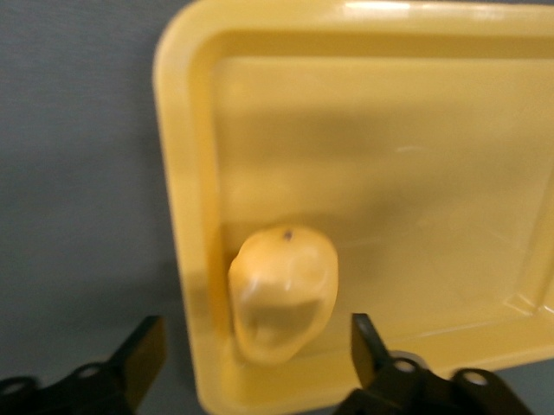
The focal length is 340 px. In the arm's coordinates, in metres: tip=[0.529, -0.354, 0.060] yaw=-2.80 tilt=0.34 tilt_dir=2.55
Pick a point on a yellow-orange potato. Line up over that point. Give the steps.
Yellow-orange potato: pixel (281, 290)
Going straight down, the gripper lands at: (249, 297)
Gap right in the image ~ 0.019 m
Gap up in the image ~ 0.004 m
Image right, in the arm's axes = (cos(yaw), sin(yaw)) = (cos(-2.80), sin(-2.80)) = (-0.942, -0.335)
Image up, in the arm's axes = (-sin(yaw), cos(yaw)) = (0.335, -0.942)
Move = gap right * image right + gap up * image up = 0.019 * (-0.942, -0.335) + 0.004 * (0.335, -0.942) = (-0.017, -0.010) m
Goal = tip + move = (0.529, -0.354) + (-0.017, -0.010) = (0.512, -0.364) m
Length of the move = sqrt((-0.017)**2 + (-0.010)**2) = 0.01972 m
Lined up before moving (within 0.02 m)? 0.01972 < 0.02, so yes
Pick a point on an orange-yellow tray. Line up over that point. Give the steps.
Orange-yellow tray: pixel (415, 156)
Going straight down, the gripper lands at: (249, 297)
Gap right in the image ~ 0.117 m
Gap up in the image ~ 0.071 m
Image right, in the arm's axes = (cos(yaw), sin(yaw)) = (cos(-2.80), sin(-2.80)) = (-0.942, -0.335)
Image up, in the arm's axes = (-sin(yaw), cos(yaw)) = (0.335, -0.942)
Move = gap right * image right + gap up * image up = 0.117 * (-0.942, -0.335) + 0.071 * (0.335, -0.942) = (-0.086, -0.106) m
Goal = tip + move = (0.529, -0.354) + (-0.086, -0.106) = (0.443, -0.460) m
Length of the move = sqrt((-0.086)**2 + (-0.106)**2) = 0.136 m
Lined up before moving (within 0.02 m)? 0.136 >= 0.02, so no
